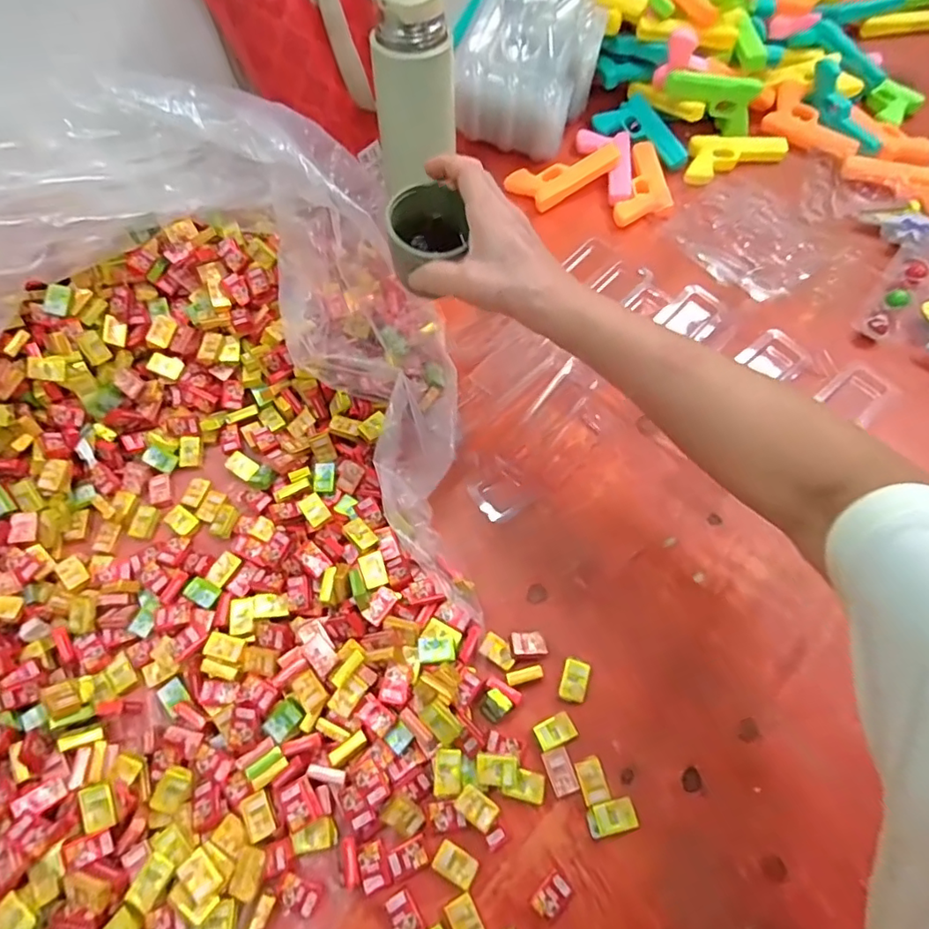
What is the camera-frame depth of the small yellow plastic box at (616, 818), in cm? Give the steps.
Edges: (587, 825), (635, 811)
True size parallel to the image plane ≈ 3.2 cm
Size in pixels = sqrt((635 - 587)^2 + (825 - 811)^2) = 50 px
Focal length ≈ 550 px
Depth = focal length * true size / size in pixels = 550 * 3.2 / 50 = 35.2 cm
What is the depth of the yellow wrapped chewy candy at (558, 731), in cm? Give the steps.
Edges: (536, 741), (573, 722)
True size parallel to the image plane ≈ 2.8 cm
Size in pixels = sqrt((573 - 536)^2 + (741 - 722)^2) = 42 px
Depth = focal length * true size / size in pixels = 550 * 2.8 / 42 = 36.7 cm
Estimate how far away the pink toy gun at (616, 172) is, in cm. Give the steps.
Edges: (611, 137), (611, 206)
True size parallel to the image plane ≈ 7.8 cm
Size in pixels = 206 - 137 = 69 px
Depth = focal length * true size / size in pixels = 550 * 7.8 / 69 = 62.2 cm
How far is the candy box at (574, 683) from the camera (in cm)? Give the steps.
Edges: (580, 659), (569, 703)
True size parallel to the image plane ≈ 3.1 cm
Size in pixels = sqrt((580 - 569)^2 + (703 - 659)^2) = 45 px
Depth = focal length * true size / size in pixels = 550 * 3.1 / 45 = 37.9 cm
